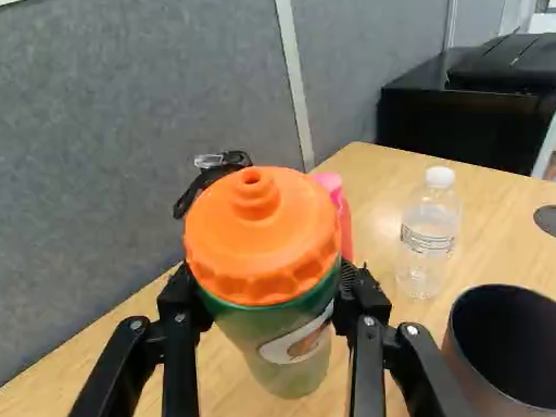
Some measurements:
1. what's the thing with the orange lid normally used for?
carrying and sipping drinks
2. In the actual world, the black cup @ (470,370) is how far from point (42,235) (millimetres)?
552 millimetres.
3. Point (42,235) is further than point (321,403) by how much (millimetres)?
86 millimetres.
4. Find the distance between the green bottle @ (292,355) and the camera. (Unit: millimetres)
134 millimetres.
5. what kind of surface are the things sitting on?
they're on a light wood-look desktop next to a grey partition.
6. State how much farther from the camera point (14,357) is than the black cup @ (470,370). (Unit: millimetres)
250 millimetres.
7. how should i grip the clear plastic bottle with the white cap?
gently, so it doesn't get crushed
